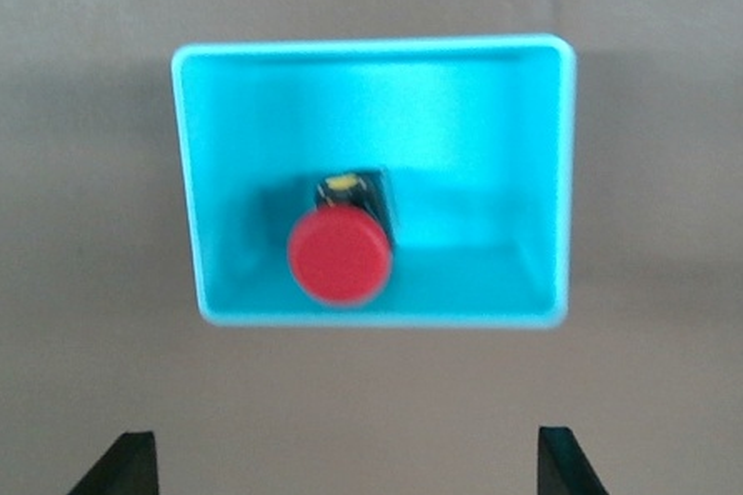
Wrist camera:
The breadth of the red button is about 1.5 inches.
The camera's distance to the red button comes out to 9.3 inches.
